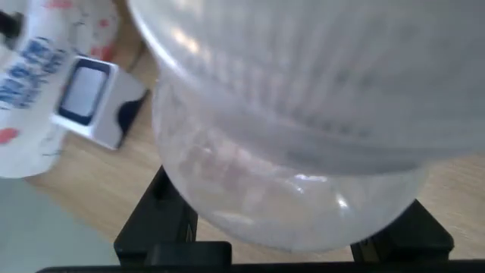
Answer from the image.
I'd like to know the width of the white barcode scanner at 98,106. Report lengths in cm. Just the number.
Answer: 11.0
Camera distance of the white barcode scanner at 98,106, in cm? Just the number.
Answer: 33.4
